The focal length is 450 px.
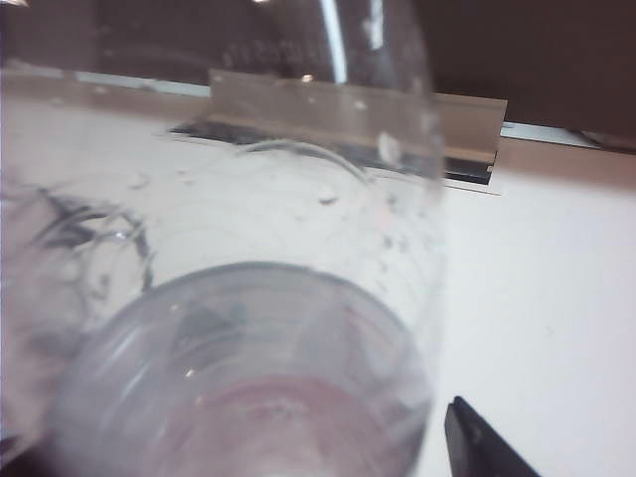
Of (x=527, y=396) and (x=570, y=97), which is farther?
(x=570, y=97)

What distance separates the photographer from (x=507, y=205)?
0.395 metres

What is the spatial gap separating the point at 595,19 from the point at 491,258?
0.900 ft

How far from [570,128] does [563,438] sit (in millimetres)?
387

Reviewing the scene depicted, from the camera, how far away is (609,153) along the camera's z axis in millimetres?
492

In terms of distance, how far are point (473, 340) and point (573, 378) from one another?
0.171 ft

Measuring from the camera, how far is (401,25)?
48.9cm

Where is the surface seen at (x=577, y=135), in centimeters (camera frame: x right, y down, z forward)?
(28.2, -11.3, 50.5)

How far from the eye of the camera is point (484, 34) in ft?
1.528

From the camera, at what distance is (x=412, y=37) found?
0.492 meters

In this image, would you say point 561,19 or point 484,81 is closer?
point 561,19

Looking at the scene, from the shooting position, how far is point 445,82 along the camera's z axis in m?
0.508

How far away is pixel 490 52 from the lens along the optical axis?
1.553ft

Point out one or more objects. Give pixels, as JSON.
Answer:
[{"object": "bottle", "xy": [248, 298]}]

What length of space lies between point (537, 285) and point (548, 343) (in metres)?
0.053

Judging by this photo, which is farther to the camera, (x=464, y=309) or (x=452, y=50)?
(x=452, y=50)

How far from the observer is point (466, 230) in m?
0.361

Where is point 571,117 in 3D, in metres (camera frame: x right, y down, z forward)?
(0.263, -0.126, 0.481)
